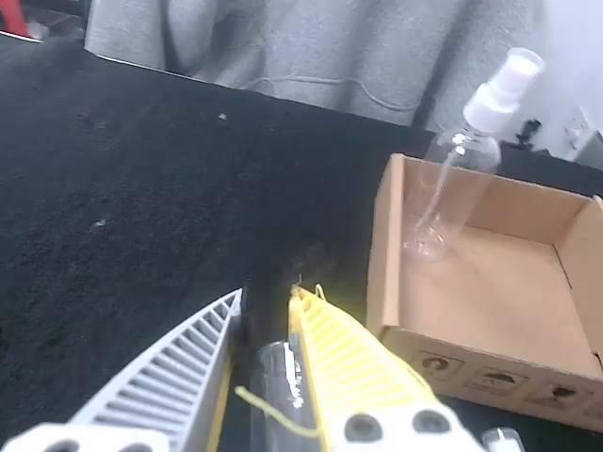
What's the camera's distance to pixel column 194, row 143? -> Approximately 14.4 inches.
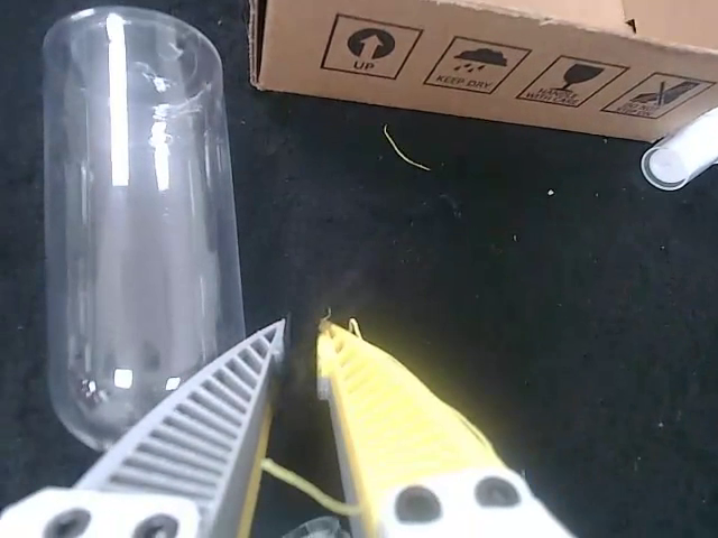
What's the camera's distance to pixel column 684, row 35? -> Approximately 6.9 inches.
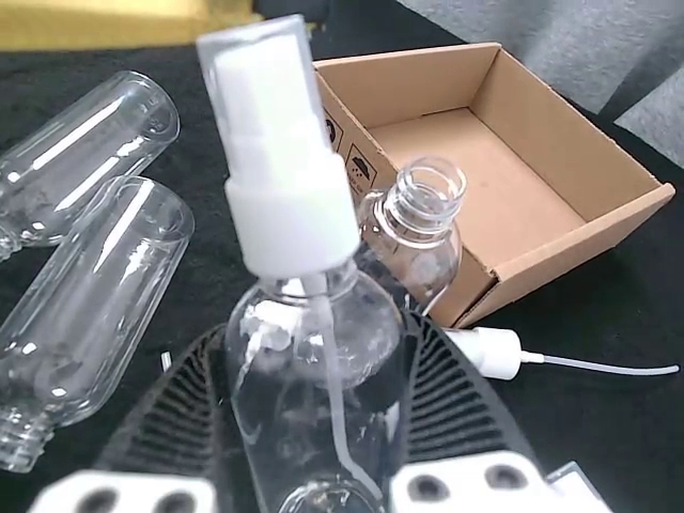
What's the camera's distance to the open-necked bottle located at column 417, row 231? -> Approximately 5.6 inches.
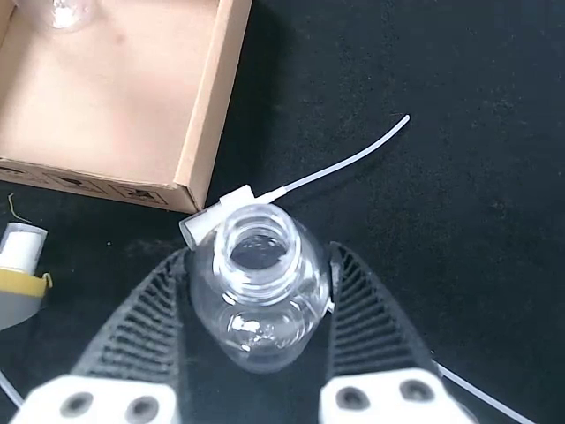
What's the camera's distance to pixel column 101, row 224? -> Approximately 8.7 inches.
